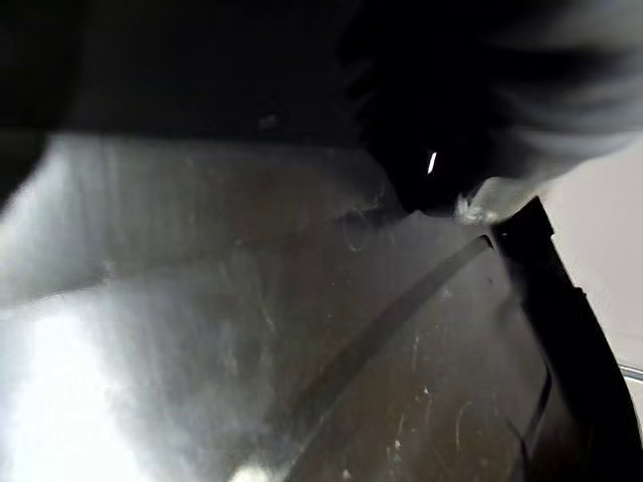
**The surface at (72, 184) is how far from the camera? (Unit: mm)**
44mm

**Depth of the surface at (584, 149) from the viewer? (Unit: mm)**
65mm

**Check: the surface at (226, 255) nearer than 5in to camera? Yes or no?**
yes

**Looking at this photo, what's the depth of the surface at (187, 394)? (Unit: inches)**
2.0in

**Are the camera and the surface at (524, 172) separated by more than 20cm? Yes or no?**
no

